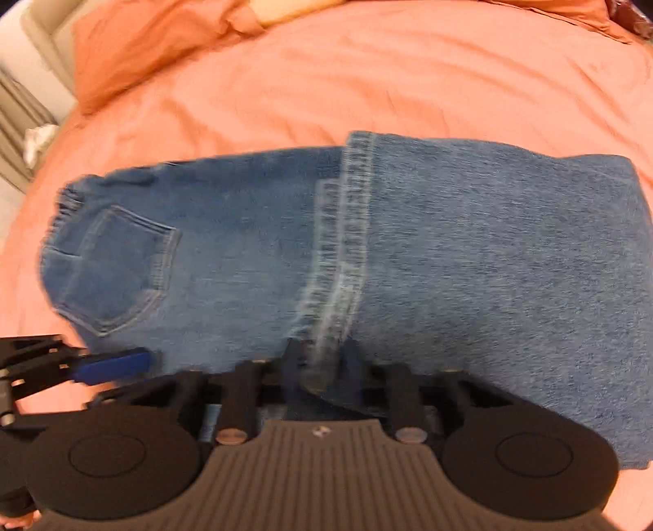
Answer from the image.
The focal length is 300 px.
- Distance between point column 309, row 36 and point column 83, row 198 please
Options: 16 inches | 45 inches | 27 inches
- 16 inches
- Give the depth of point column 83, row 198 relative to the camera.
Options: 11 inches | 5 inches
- 11 inches
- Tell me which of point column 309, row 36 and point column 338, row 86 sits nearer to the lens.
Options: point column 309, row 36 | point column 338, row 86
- point column 338, row 86
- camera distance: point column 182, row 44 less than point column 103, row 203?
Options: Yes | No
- No
